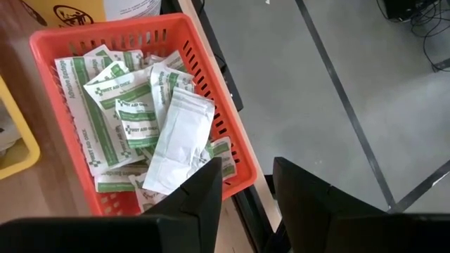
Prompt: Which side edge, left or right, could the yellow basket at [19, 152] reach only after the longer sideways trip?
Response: Right.

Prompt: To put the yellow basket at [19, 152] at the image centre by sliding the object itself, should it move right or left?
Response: Right.

